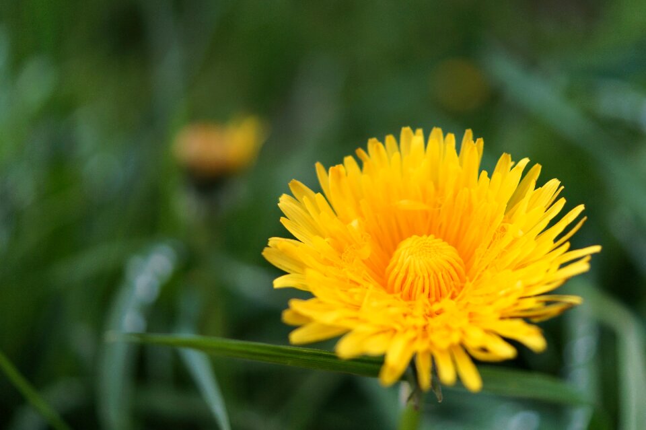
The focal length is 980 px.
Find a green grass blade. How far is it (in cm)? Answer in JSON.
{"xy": [363, 367], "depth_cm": 11.1}
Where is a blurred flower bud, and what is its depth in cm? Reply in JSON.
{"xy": [219, 147], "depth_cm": 19.7}
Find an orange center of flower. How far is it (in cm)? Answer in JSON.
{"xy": [425, 269], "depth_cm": 11.1}
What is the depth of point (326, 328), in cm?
10.2
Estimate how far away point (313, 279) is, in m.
0.10
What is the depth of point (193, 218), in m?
0.19
